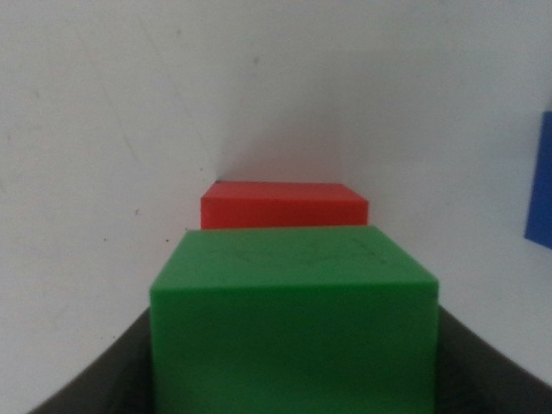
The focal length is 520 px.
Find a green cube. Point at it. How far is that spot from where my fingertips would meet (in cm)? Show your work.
Where the fingertips would meet: at (295, 334), depth: about 11.9 cm
Green cube: at (294, 308), depth: about 9.4 cm
Forward = object depth - fingertip depth = 9.4 - 11.9 = -2.5 cm
Right of the fingertips: about -0.1 cm
Down from the fingertips: about -1.1 cm
Total distance = sqrt(forward^2 + right^2 + down^2) = sqrt((-2.5)^2 + (-0.1)^2 + (-1.1)^2) = 2.7 cm
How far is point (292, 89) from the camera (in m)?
0.19
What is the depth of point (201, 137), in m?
0.20
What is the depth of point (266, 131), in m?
0.20
